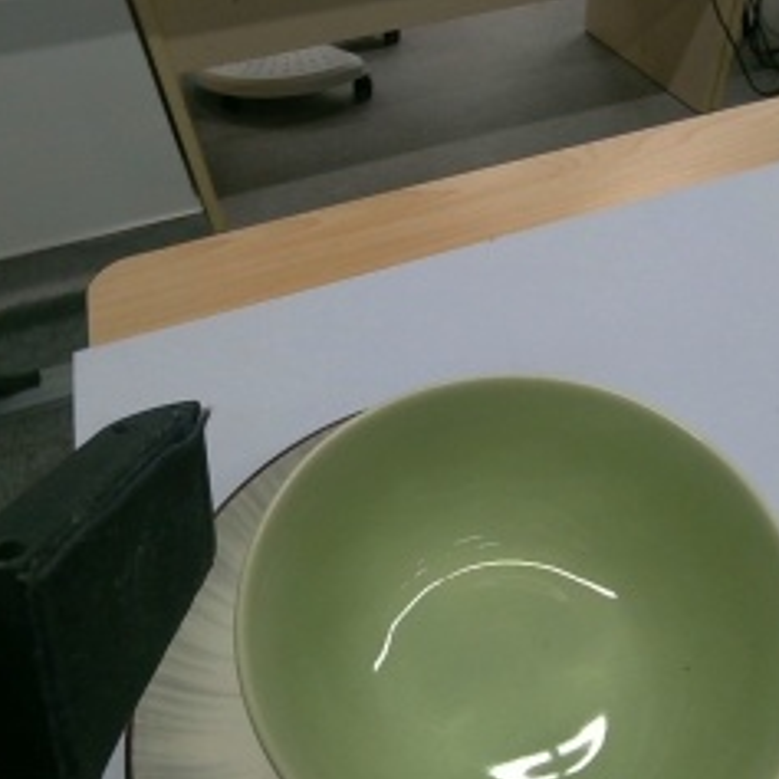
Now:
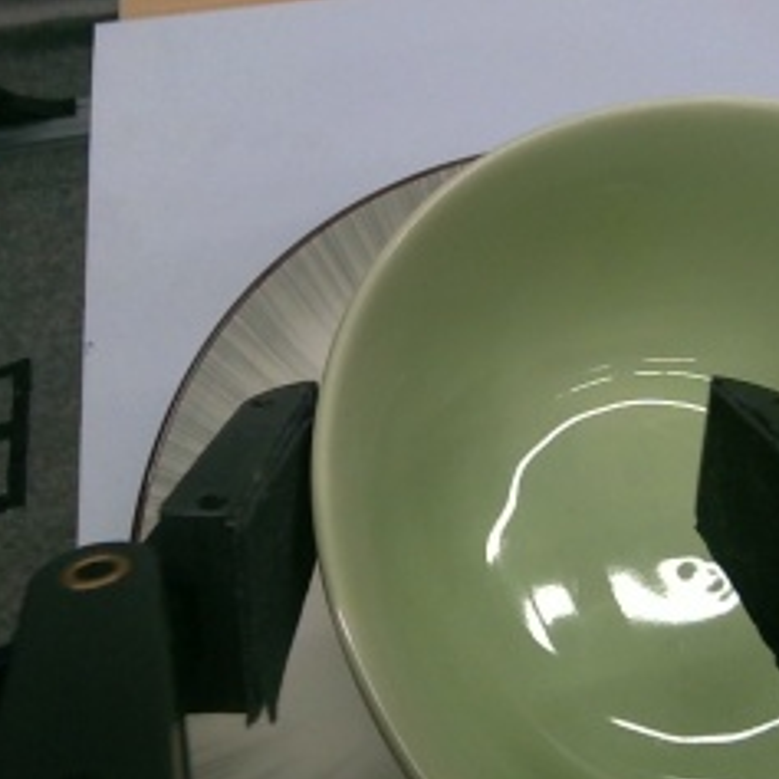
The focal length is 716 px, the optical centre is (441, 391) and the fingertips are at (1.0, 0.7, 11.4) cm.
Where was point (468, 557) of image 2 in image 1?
[358, 684]
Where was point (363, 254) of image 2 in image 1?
[272, 491]
